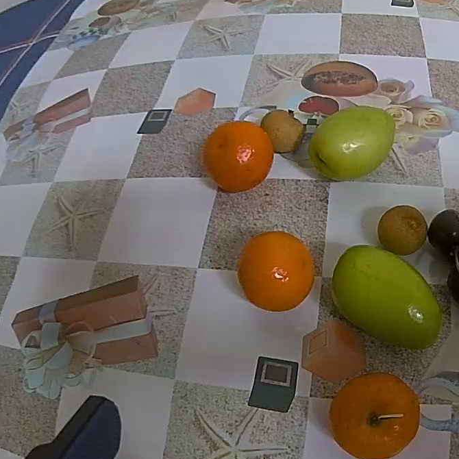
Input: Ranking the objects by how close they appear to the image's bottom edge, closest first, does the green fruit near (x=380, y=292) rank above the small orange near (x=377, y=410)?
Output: no
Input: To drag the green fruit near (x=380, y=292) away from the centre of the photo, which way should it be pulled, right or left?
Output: right
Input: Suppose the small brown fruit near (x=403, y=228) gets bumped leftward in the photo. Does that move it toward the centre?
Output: yes
